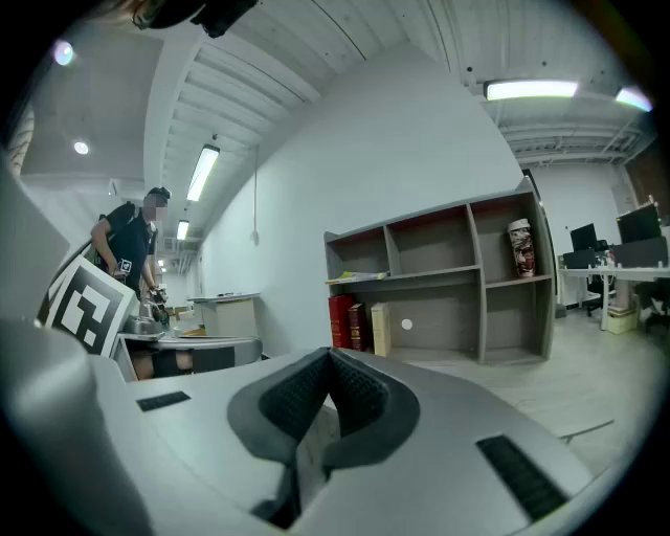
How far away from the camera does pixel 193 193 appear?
5.094ft

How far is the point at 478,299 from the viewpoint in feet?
1.440

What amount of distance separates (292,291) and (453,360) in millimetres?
1016

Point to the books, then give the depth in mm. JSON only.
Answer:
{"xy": [341, 321], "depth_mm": 674}

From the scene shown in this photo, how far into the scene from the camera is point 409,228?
637 mm

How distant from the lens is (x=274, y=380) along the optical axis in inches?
2.47

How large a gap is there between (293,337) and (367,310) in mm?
673

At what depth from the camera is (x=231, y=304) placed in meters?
0.992

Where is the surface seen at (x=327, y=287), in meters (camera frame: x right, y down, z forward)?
(-0.039, 0.107, 0.934)

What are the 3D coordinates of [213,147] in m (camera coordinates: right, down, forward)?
(-1.205, -1.224, 1.110)

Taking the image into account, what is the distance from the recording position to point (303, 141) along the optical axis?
3.503 ft

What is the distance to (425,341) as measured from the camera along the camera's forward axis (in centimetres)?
60.1

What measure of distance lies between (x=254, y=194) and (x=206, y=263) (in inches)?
95.46

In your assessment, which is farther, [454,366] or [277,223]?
[277,223]

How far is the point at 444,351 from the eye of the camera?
53.6cm

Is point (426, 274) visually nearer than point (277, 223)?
Yes

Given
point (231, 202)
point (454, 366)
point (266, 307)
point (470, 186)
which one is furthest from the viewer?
point (231, 202)

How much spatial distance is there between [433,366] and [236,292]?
2.059m
